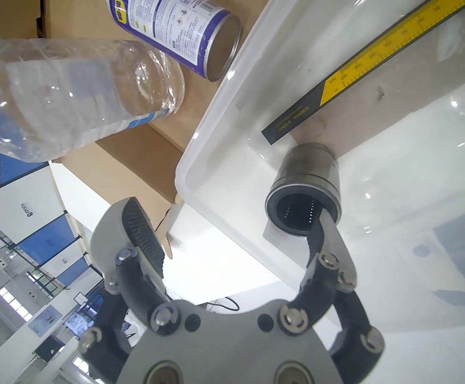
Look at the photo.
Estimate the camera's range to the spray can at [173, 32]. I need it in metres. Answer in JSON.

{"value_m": 0.108}

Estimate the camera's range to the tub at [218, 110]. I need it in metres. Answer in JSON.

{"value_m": 0.078}

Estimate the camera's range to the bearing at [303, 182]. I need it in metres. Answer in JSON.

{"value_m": 0.114}

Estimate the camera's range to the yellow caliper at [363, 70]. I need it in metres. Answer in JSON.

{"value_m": 0.109}

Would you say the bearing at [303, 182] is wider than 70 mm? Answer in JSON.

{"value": false}

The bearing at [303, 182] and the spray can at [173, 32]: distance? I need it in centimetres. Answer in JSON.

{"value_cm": 13.1}

